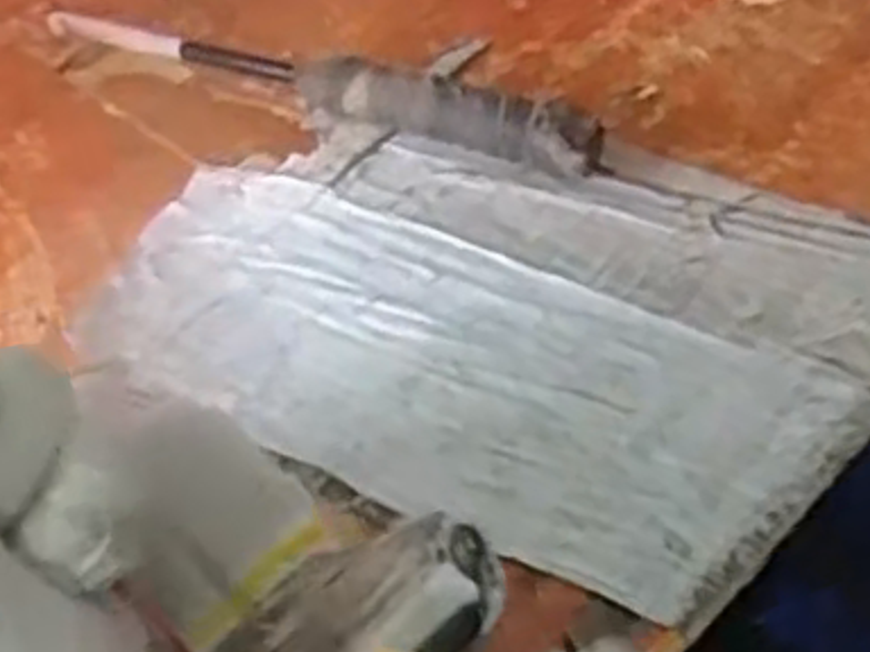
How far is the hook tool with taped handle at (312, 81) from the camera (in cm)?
55.5
